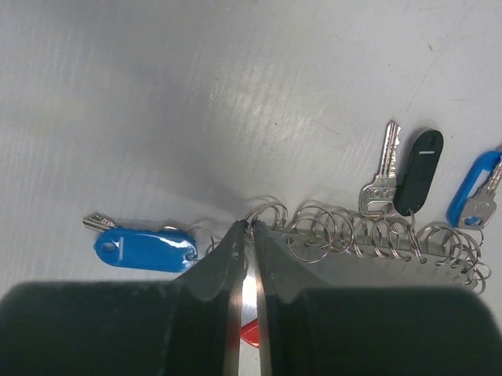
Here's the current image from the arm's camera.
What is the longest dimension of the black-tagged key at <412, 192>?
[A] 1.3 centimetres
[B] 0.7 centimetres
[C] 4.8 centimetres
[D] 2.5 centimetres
[C]
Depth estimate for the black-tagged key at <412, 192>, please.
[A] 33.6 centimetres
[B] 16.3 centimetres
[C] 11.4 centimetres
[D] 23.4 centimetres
[B]
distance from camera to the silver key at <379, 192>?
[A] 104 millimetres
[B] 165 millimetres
[B]
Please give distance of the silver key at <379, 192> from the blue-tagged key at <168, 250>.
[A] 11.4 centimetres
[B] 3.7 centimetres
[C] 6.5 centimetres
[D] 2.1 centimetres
[A]
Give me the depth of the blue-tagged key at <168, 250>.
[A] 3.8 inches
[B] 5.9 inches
[B]
